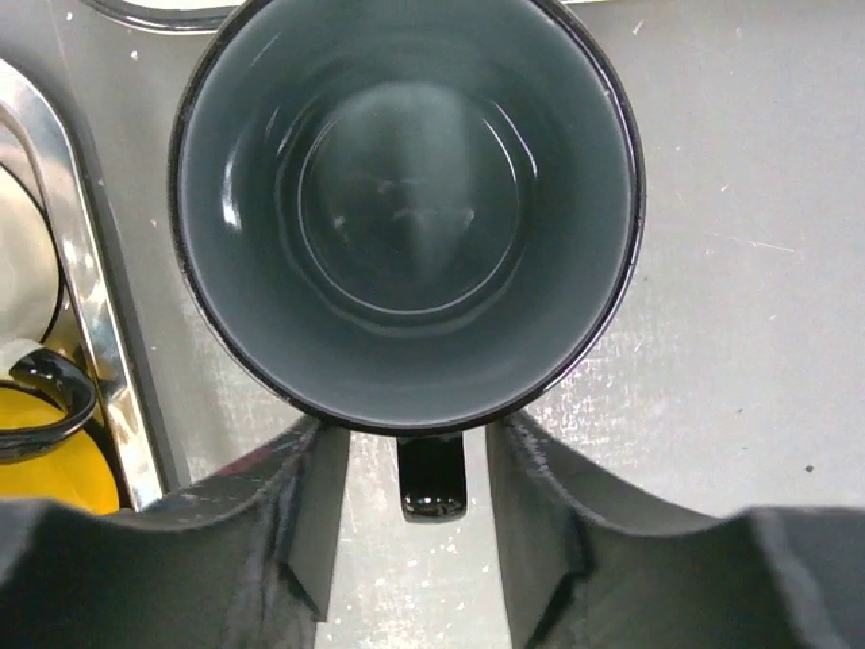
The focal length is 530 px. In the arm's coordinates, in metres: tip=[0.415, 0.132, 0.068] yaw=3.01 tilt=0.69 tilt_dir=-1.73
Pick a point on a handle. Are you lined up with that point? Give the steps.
Handle: pixel (430, 463)
Going straight down, the gripper lands at: (419, 400)
Error right in the picture ~ 0.003 m
Error up in the picture ~ -0.006 m
Picture right, in the arm's axes = (cos(yaw), sin(yaw)) = (cos(3.01), sin(3.01)) = (-0.991, 0.131)
Picture up, in the arm's axes = (-sin(yaw), cos(yaw)) = (-0.131, -0.991)
Move = error right * picture right + error up * picture up = 0.003 * (-0.991, 0.131) + (-0.006) * (-0.131, -0.991) = (-0.002, 0.006) m
Target = tip + move = (0.415, 0.132) + (-0.002, 0.006) = (0.413, 0.138) m
Length of the move = sqrt((-0.002)**2 + 0.006**2) = 0.006 m
Lined up (within 0.02 m)? 0.006 < 0.02, so yes
